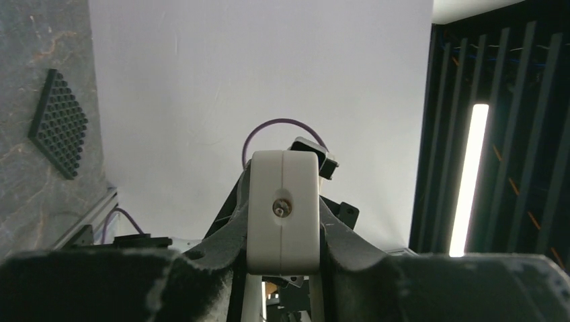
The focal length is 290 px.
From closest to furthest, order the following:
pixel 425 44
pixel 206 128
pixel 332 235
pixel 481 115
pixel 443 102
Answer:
pixel 332 235
pixel 206 128
pixel 425 44
pixel 481 115
pixel 443 102

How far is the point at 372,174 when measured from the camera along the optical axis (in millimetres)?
945

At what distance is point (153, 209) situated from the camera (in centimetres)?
78.4

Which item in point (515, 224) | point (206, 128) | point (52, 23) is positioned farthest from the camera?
point (515, 224)

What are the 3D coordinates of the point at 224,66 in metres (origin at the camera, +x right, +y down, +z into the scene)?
(-0.169, -0.250, 0.758)

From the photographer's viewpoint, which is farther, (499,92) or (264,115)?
(499,92)

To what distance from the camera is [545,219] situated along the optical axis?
1.72 metres

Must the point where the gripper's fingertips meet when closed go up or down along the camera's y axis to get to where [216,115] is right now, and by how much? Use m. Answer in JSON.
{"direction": "up", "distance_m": 0.143}

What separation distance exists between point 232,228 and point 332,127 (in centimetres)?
80.1

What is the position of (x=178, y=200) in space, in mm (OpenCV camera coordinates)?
(-306, 108, 796)

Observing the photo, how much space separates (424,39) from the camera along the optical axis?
0.90m

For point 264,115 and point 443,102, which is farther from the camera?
point 443,102

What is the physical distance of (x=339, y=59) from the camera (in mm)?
836

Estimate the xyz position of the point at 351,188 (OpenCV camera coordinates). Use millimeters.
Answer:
(199, 90, 936)

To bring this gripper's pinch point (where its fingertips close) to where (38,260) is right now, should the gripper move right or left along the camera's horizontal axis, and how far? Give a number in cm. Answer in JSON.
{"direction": "left", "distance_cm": 2.8}

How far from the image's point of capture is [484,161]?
208.4 centimetres

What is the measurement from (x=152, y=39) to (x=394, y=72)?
2.251 ft

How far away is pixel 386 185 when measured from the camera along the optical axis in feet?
3.18

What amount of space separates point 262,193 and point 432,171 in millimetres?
2844

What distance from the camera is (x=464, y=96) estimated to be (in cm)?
226.5

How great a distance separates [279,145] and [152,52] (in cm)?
40.1

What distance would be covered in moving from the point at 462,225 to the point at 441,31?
1620 mm

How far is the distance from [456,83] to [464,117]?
27.6 cm

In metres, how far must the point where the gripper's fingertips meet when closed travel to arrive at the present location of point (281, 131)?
0.70

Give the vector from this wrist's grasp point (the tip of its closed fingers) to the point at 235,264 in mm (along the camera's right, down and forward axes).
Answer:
(-10, 3, -86)

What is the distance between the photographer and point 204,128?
77.5 cm

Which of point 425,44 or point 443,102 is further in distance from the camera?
point 443,102
